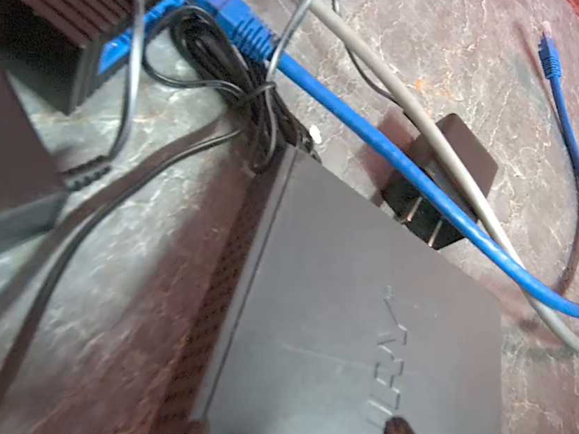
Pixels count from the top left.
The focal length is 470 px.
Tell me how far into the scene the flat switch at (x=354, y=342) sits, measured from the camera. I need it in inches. about 5.4 in
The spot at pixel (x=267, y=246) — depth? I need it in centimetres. about 13.3 cm
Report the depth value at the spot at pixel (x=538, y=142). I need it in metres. about 0.319 m
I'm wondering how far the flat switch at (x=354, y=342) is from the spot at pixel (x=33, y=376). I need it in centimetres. about 8.2 cm
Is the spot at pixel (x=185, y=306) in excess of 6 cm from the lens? yes
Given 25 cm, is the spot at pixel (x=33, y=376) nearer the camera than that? yes
